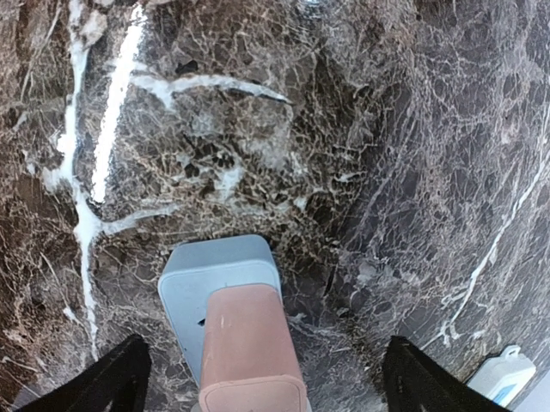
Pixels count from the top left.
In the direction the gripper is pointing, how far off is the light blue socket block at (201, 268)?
0.6 inches
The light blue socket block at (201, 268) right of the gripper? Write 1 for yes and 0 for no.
0
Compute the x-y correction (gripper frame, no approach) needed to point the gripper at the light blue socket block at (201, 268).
0.9 inches left, then 1.1 inches up
